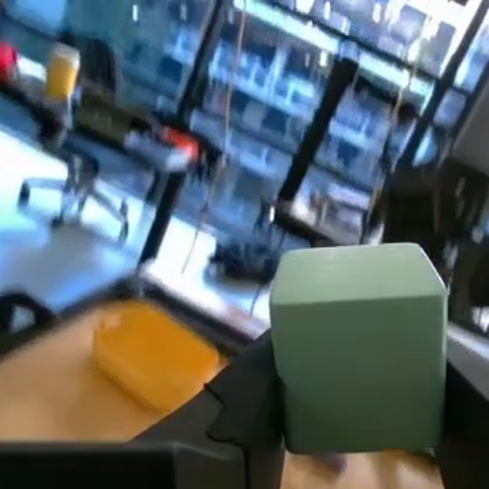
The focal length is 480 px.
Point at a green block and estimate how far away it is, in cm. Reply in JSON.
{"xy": [360, 295], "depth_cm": 7.9}
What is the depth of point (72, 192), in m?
3.056
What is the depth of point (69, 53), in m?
2.174
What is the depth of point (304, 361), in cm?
8.1
